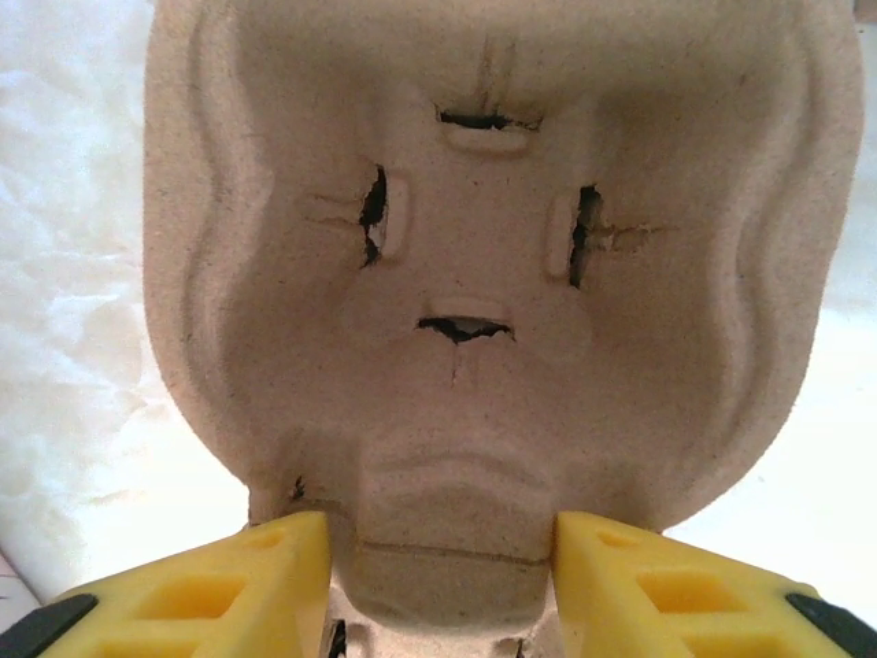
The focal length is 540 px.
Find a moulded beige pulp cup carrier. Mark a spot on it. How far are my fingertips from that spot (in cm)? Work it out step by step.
Where the fingertips would meet: pixel (442, 538), depth ≈ 9.3 cm
Moulded beige pulp cup carrier: pixel (480, 206), depth ≈ 11.9 cm
Ahead = object depth − fingertip depth = 11.9 − 9.3 = 2.6 cm
Right of the fingertips ≈ 0.8 cm
Down from the fingertips ≈ -6.4 cm
Distance = √(ahead² + right² + down²) = √(2.6² + 0.8² + (-6.4)²) = 7.0 cm
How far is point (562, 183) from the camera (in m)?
0.12
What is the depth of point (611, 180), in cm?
11.2
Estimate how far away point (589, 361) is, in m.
0.11
